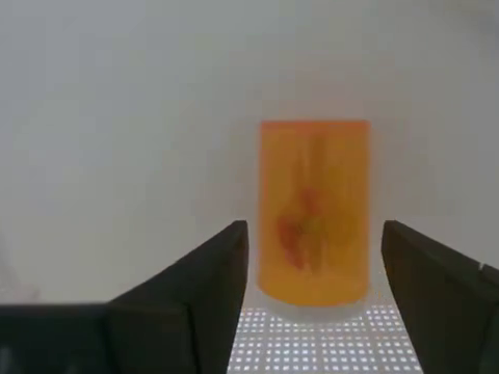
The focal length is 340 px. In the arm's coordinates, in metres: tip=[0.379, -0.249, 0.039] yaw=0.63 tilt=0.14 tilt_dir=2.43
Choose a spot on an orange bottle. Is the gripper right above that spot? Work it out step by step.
Orange bottle: at (316, 211)
Where the gripper would land: (306, 213)
Offset right in the picture ≈ 0.004 m
Offset up in the picture ≈ 0.001 m
Picture right, in the arm's axes = (cos(yaw), sin(yaw)) = (cos(0.63), sin(0.63)) = (0.808, 0.589)
Picture up, in the arm's axes = (-sin(yaw), cos(yaw)) = (-0.589, 0.808)
Move = offset right × picture right + offset up × picture up = 0.004 × (0.808, 0.589) + 0.001 × (-0.589, 0.808) = (0.003, 0.003) m
Target = tip + move = (0.379, -0.249) + (0.003, 0.003) = (0.382, -0.246) m
Length of the move = √(0.003² + 0.003²) = 0.004 m
Lined up (within 0.02 m)? 0.004 < 0.02, so yes
